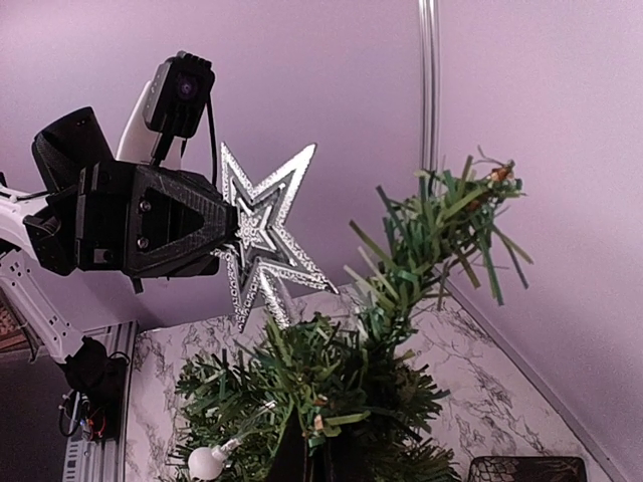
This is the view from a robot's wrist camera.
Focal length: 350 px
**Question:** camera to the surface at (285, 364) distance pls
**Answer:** Close to 10.0 centimeters.

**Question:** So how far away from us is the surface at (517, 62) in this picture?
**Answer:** 44.3 centimeters from the camera.

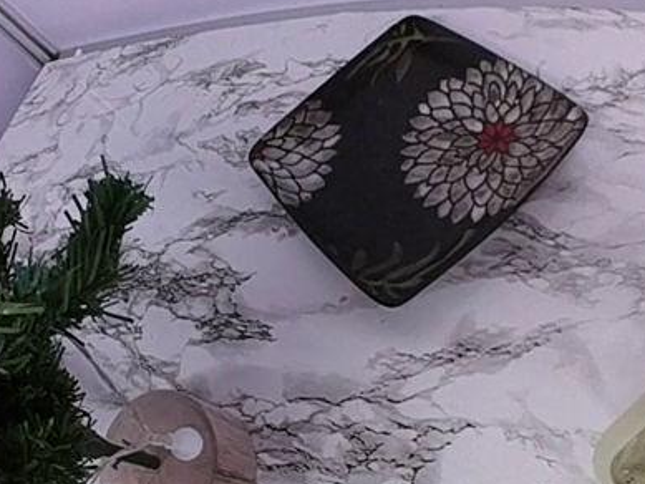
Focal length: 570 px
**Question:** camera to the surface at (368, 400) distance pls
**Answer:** Close to 34.4 centimeters.

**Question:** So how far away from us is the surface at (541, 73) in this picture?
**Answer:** 40.5 centimeters from the camera.

